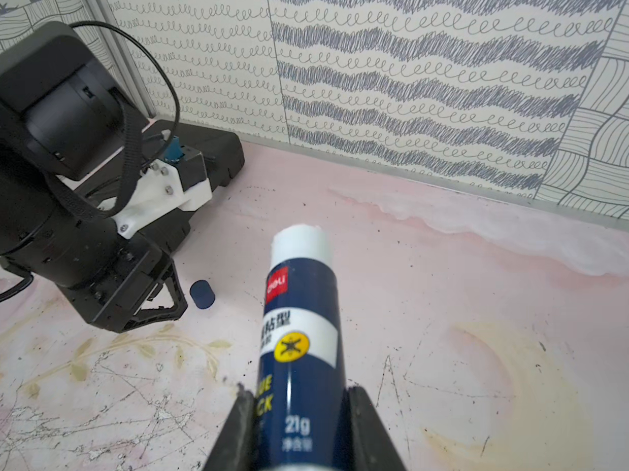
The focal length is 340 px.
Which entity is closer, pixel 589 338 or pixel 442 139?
pixel 589 338

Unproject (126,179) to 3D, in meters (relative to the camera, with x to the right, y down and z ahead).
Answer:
(-0.123, -0.035, 0.213)

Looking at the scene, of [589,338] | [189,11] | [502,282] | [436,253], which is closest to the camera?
[589,338]

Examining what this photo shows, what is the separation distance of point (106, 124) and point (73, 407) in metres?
0.322

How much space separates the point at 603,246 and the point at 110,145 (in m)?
0.533

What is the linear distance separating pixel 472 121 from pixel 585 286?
0.748 feet

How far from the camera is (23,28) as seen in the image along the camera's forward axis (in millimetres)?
544

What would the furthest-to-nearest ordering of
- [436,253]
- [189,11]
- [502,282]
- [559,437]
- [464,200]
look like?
[189,11] > [464,200] > [436,253] > [502,282] > [559,437]

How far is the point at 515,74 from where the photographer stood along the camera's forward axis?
1.355ft

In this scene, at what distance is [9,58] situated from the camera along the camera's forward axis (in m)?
0.165

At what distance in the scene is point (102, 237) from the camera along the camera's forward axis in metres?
0.240

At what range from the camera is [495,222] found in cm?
47.4

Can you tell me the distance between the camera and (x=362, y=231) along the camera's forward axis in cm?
48.4

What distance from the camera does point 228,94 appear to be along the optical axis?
0.643 m

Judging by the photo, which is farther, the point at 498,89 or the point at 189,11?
the point at 189,11

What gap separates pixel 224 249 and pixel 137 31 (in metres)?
0.482

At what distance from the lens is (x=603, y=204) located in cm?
47.5

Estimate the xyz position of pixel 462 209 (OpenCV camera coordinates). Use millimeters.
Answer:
(207, -37, 493)

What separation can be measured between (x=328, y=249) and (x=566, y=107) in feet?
1.429

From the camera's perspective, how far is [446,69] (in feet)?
1.447

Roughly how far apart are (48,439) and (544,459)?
468 mm

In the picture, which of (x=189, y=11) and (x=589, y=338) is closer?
(x=589, y=338)

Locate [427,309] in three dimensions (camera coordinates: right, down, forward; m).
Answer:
(0.128, 0.077, 0.404)
